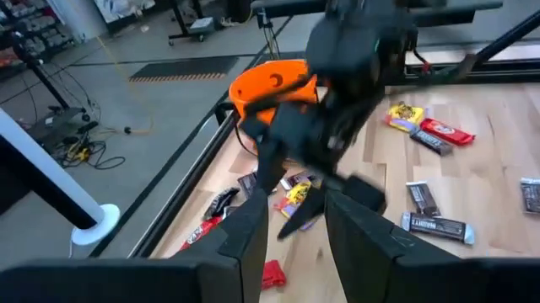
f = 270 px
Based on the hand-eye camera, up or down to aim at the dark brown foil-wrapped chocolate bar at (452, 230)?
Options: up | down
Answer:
down
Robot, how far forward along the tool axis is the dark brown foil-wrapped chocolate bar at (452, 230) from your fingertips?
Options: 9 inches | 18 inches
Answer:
9 inches
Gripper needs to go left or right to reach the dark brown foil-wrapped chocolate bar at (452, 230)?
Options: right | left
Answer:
right
